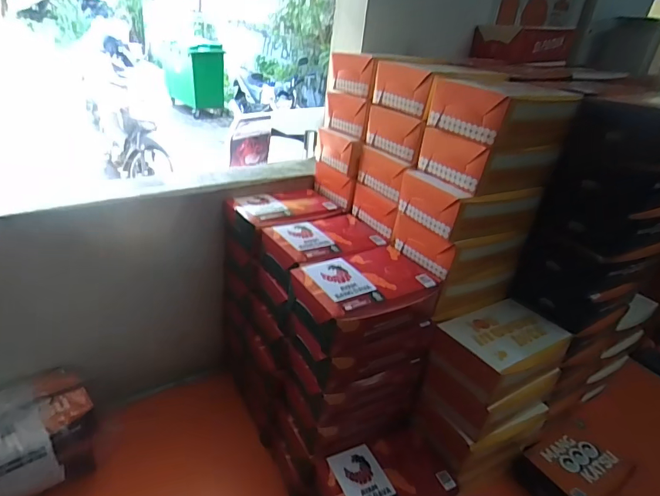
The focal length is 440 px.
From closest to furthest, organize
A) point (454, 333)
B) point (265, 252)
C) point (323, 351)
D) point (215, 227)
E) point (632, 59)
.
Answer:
1. point (323, 351)
2. point (454, 333)
3. point (265, 252)
4. point (215, 227)
5. point (632, 59)

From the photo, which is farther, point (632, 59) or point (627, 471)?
point (632, 59)

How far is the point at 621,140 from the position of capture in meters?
0.574

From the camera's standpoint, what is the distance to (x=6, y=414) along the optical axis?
0.627 m

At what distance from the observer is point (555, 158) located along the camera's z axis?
61.5 centimetres

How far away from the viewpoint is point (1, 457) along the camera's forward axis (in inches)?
23.13

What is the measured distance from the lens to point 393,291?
1.856ft

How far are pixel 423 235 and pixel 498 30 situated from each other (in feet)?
1.780

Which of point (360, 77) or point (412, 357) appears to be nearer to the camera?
point (412, 357)

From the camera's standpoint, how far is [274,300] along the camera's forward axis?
66.6cm

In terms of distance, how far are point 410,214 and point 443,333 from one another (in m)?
0.175

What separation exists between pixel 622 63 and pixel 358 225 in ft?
3.153

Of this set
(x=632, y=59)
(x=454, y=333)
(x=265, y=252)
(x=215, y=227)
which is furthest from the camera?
(x=632, y=59)

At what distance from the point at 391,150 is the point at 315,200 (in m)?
0.189

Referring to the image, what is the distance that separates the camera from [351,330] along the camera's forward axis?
1.721ft

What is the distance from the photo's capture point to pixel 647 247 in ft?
2.002

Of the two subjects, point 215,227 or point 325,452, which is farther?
point 215,227

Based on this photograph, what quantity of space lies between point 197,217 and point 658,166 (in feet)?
2.235

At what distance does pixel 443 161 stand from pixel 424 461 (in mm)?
427

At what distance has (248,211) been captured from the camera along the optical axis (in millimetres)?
712

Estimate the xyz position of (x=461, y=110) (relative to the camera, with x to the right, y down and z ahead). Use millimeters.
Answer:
(165, -172, 552)

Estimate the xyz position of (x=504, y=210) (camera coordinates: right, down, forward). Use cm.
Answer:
(24.4, -5.2, 61.8)

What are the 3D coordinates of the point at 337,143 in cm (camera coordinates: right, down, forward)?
(1.4, -17.9, 75.3)
